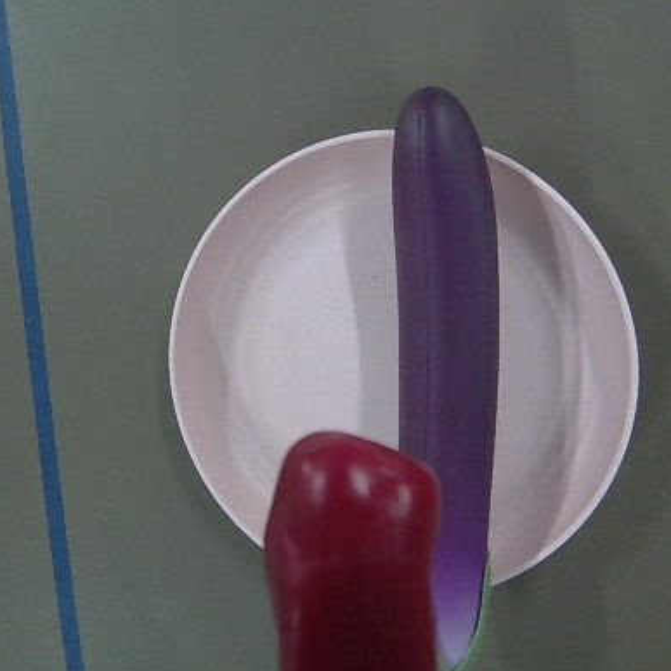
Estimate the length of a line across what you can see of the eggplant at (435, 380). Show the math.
Real span ≈ 3.8 cm
Edge pixels: (399, 381), (496, 379)
Span in the image = √((496 − 399)² + (381 − 379)²) = 97 px
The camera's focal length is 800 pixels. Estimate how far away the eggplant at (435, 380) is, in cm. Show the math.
Depth = focal length × real span ÷ span in the image = 800 × 3.8 ÷ 97 = 31.3 cm
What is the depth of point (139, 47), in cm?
39.6
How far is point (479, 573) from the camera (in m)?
0.309
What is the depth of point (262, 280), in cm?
37.5
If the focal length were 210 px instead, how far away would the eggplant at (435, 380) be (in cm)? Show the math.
Depth = focal length × real span ÷ span in the image = 210 × 3.8 ÷ 97 = 8.2 cm
